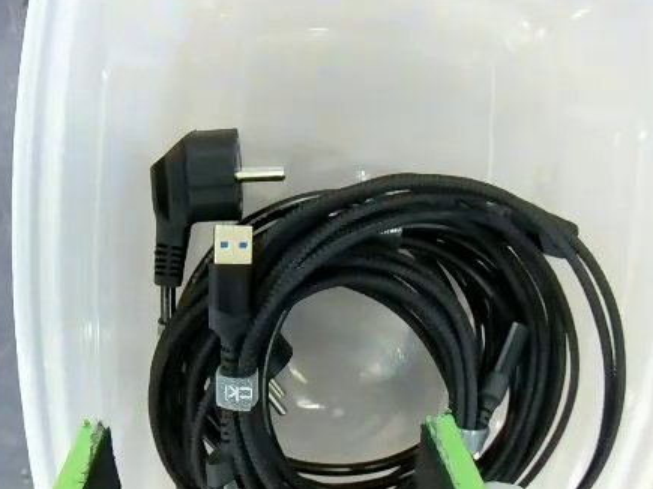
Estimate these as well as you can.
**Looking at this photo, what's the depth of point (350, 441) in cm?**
26.2 centimeters

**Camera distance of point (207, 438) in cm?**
19.2 centimeters

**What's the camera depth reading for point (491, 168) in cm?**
24.6 centimeters

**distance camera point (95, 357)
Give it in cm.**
16.5 centimeters

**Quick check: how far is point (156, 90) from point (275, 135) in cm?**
5.6 centimeters

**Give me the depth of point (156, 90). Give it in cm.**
21.0 centimeters

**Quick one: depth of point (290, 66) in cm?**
23.2 centimeters

